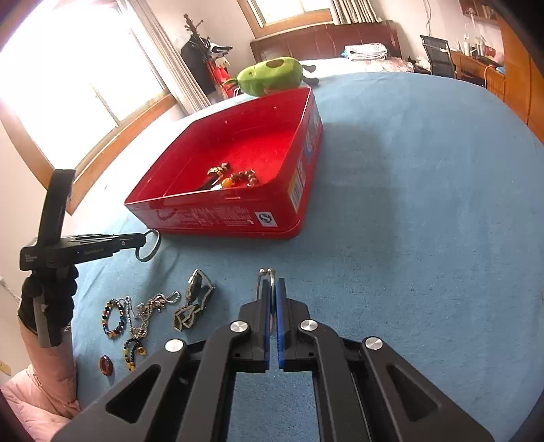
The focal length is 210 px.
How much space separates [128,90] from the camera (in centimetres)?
124.5

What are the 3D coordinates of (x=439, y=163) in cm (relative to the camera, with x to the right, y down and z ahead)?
(19.8, -8.1, 17.8)

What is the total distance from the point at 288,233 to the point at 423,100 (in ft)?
1.273

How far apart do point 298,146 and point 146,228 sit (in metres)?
0.275

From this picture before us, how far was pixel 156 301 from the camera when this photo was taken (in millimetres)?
205

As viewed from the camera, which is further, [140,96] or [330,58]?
[330,58]

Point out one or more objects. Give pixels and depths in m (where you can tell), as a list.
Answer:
- coloured bead bracelet [113, 318]
- red tin [217, 217]: 0.198 m
- silver chain [149, 311]
- smaller silver ring [263, 277]
- amber stone [105, 366]
- wristwatch [195, 299]: 0.181 m

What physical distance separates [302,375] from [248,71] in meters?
0.635

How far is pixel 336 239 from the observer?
0.177 m

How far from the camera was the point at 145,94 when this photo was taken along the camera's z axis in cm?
143.4

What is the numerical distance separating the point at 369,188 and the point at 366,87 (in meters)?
0.342

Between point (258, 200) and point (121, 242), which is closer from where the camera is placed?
point (258, 200)

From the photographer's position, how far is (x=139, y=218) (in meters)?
0.261

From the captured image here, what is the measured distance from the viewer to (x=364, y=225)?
0.174 m

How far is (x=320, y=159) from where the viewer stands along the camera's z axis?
24.9 centimetres

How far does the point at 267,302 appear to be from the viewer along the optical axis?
0.312 feet

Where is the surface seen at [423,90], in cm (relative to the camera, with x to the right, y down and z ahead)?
(33.4, -31.0, 28.8)

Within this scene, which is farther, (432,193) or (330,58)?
(330,58)
